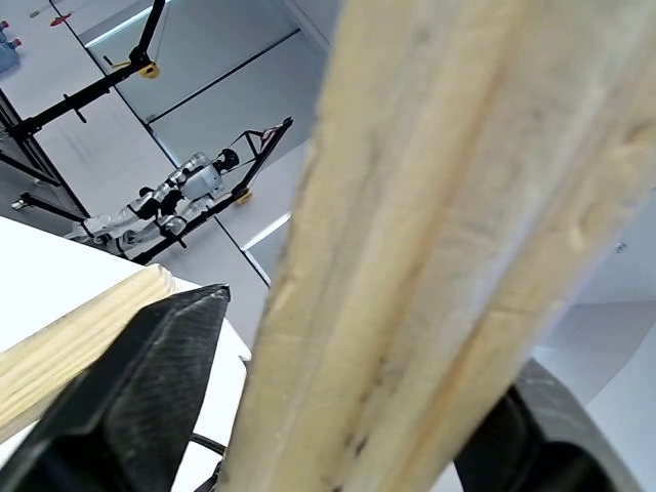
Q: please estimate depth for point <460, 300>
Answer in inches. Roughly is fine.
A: It's roughly 2 in from the lens.
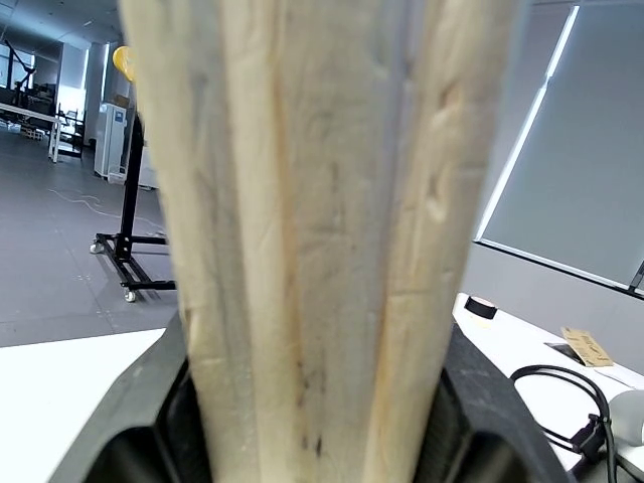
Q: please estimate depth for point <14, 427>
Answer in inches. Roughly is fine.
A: It's roughly 11 in from the lens.
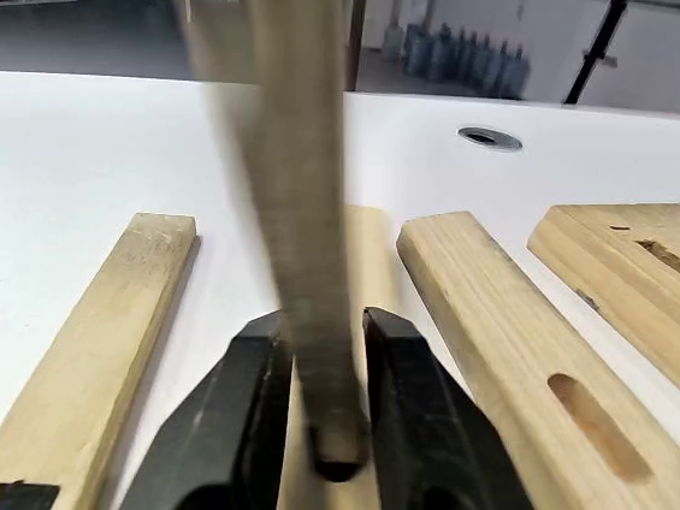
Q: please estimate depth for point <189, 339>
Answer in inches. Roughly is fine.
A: It's roughly 5 in from the lens.
